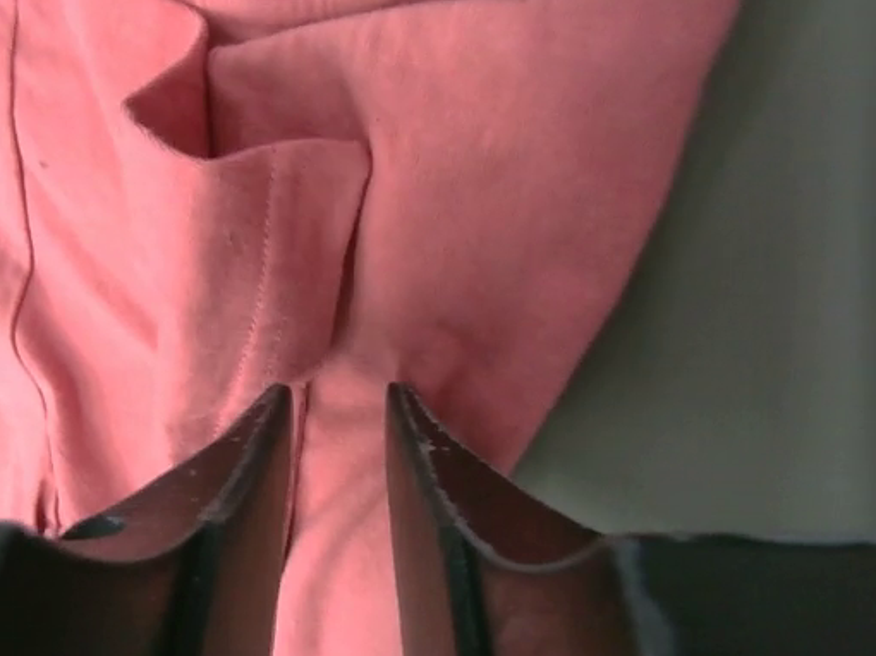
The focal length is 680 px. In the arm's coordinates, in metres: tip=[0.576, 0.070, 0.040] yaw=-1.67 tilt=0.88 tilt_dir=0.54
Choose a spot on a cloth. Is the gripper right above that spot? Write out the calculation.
Cloth: pixel (340, 143)
Where the gripper would land: (357, 386)
Offset right in the image ≈ 0.004 m
Offset up in the image ≈ 0.055 m
Image right, in the arm's axes = (cos(yaw), sin(yaw)) = (cos(-1.67), sin(-1.67)) = (-0.099, -0.995)
Image up, in the arm's axes = (-sin(yaw), cos(yaw)) = (0.995, -0.099)
Move = offset right × image right + offset up × image up = 0.004 × (-0.099, -0.995) + 0.055 × (0.995, -0.099) = (0.054, -0.009) m
Goal = tip + move = (0.576, 0.070) + (0.054, -0.009) = (0.630, 0.061) m
Length of the move = √(0.054² + (-0.009)²) = 0.055 m
Lined up (within 0.02 m)? 0.055 ≥ 0.02, so no
